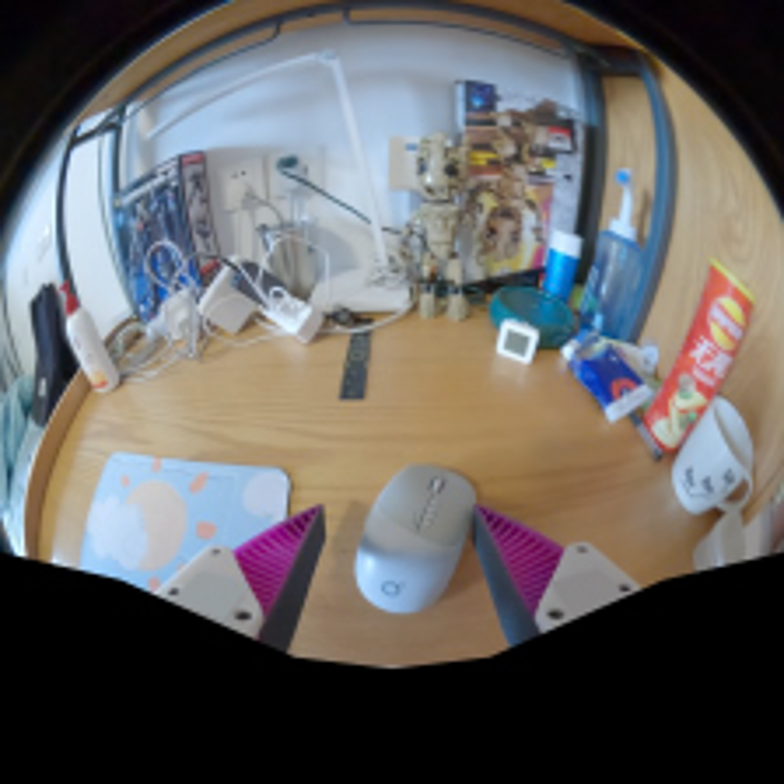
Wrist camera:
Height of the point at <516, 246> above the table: 9.2 cm
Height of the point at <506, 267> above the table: 5.4 cm
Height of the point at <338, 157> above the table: 22.3 cm
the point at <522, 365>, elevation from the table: 0.0 cm
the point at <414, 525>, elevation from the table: 3.8 cm
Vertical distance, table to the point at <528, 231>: 12.0 cm
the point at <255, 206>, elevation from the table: 16.1 cm
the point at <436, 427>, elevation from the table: 0.0 cm
